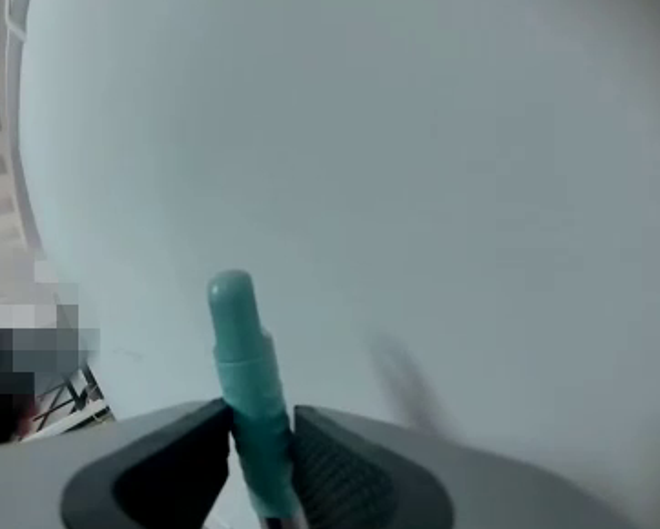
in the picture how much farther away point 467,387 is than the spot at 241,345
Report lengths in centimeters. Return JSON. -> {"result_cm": 3.0}
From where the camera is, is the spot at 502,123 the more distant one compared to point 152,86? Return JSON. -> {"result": false}
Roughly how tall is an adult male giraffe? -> An adult male giraffe is usually around 5 to 5.5 metres tall.
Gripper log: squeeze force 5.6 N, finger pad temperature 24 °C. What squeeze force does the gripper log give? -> 5.6 N
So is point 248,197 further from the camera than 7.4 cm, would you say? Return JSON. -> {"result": true}
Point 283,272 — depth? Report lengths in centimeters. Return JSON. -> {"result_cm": 15.6}
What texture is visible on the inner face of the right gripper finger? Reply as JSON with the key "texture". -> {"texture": "fine crosshatched grid"}
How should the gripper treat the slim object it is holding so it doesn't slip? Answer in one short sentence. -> Keep a steady, moderate squeeze on it and avoid sudden movements.
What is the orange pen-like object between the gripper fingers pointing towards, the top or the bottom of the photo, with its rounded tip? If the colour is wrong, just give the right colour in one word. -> Teal
